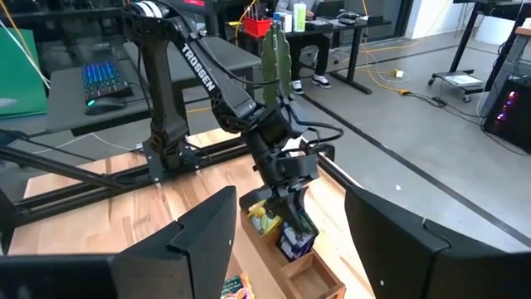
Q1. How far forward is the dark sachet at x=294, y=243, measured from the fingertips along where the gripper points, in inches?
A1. 12.2 in

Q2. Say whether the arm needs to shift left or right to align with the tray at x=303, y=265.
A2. Right

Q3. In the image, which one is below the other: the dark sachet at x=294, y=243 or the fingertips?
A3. The dark sachet at x=294, y=243

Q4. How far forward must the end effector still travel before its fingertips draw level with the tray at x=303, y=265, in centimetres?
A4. 28.4 cm

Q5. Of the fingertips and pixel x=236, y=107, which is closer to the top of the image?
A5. Pixel x=236, y=107

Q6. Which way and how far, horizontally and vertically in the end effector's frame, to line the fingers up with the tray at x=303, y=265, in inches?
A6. 2.0 in right / 12.1 in down

